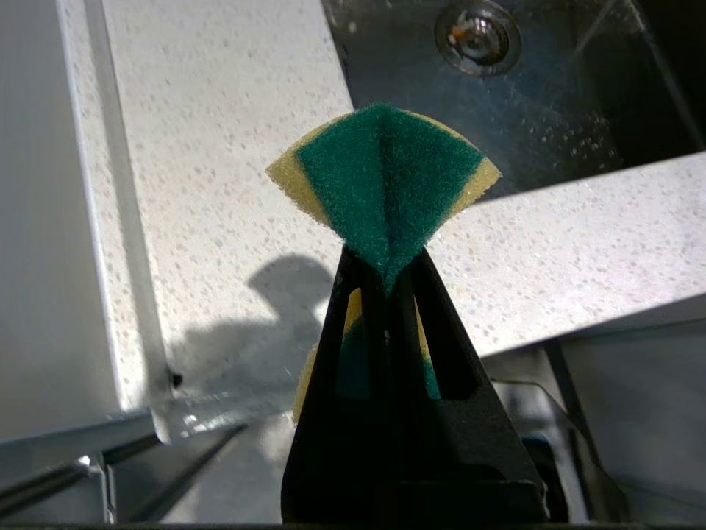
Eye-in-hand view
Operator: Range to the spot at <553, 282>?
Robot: ~32.1 cm
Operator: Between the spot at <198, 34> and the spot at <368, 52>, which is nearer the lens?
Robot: the spot at <198, 34>
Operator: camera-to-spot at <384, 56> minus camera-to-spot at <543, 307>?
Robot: ~22.5 cm
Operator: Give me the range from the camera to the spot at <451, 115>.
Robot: ~54.1 cm
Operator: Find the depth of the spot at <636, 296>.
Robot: ~32.6 cm
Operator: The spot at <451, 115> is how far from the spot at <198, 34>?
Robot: ~30.0 cm
